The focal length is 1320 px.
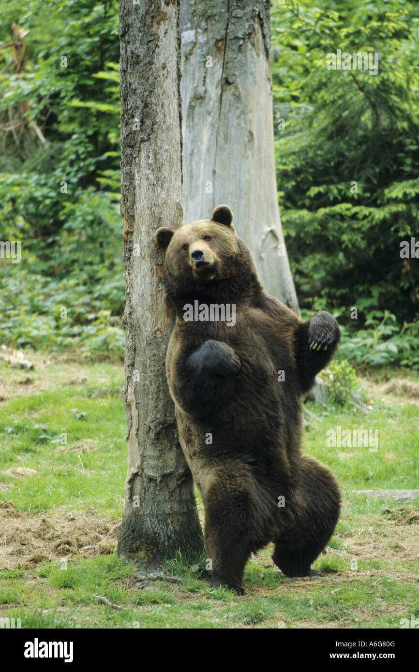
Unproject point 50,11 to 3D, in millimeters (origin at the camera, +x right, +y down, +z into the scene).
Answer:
(-3578, -7313, 29625)

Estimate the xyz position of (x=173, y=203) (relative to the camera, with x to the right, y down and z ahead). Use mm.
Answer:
(-279, -1024, 10187)

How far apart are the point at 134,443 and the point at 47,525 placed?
5.31 ft

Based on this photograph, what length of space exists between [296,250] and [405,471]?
35.8 feet

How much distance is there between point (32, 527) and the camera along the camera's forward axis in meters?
11.3

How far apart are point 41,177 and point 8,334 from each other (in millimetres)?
7467

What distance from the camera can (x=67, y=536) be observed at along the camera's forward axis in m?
11.0

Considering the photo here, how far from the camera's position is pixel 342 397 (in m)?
18.0

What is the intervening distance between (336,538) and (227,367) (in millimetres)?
3056

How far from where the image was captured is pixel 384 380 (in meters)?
21.9

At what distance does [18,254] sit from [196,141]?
1829 cm

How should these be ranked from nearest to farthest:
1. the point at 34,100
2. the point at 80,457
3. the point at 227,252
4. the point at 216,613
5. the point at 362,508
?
the point at 216,613 < the point at 227,252 < the point at 362,508 < the point at 80,457 < the point at 34,100

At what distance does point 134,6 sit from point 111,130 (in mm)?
20555

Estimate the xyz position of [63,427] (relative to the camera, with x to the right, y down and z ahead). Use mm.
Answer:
(-1793, 1127, 16172)

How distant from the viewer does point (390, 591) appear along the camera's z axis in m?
9.01

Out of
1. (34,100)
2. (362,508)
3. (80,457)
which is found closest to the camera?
(362,508)

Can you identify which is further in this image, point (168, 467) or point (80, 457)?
point (80, 457)

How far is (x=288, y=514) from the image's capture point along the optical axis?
31.8 feet

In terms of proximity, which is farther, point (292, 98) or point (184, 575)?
point (292, 98)

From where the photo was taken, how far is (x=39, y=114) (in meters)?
34.0

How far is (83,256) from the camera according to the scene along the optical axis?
102 ft

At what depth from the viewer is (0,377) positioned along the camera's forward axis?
19.8m

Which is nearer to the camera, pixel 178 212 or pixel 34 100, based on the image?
pixel 178 212
